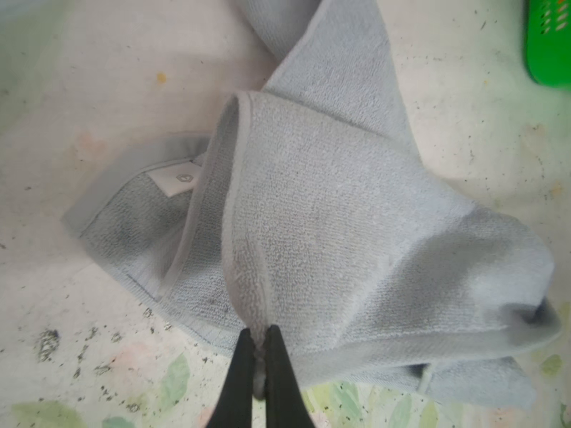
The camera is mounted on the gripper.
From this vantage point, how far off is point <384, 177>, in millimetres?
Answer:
158
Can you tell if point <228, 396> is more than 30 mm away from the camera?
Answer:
yep
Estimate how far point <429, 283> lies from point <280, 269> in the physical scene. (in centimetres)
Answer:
11.6
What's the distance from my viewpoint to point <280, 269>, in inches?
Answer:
4.4
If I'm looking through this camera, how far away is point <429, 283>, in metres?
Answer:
0.173
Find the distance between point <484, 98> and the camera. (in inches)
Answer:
10.0
